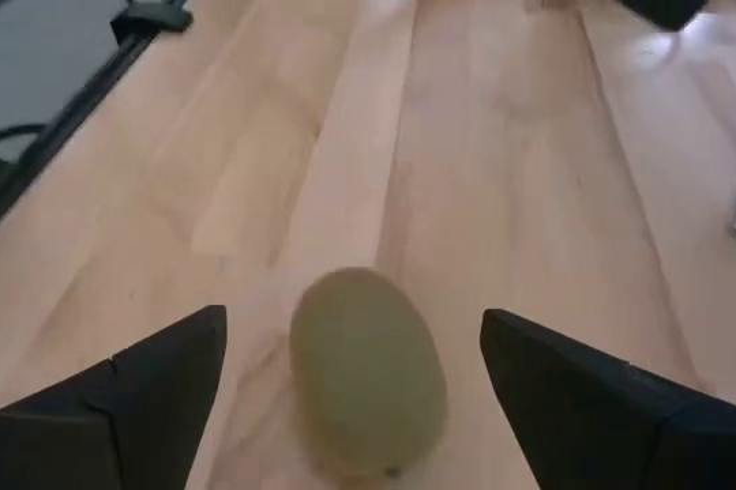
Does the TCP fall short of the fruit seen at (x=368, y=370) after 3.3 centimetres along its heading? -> no
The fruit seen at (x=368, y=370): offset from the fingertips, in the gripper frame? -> right: 0.4 centimetres, down: 2.6 centimetres, forward: 1.6 centimetres
